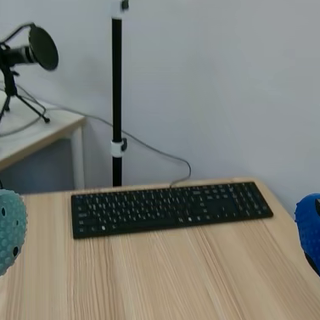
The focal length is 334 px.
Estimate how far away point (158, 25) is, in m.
0.75
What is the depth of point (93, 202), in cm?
66.3
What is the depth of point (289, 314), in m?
0.54
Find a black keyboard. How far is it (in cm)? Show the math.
Pixel: (170, 208)
Opposite edges: (71, 217), (263, 198)
Apparent span = √((263 − 71)² + (217 − 198)²) = 193 px
Real span ≈ 40.7 cm
Distance from the camera = focal length × real span ÷ apparent span = 334 × 40.7 ÷ 193 = 70.4 cm
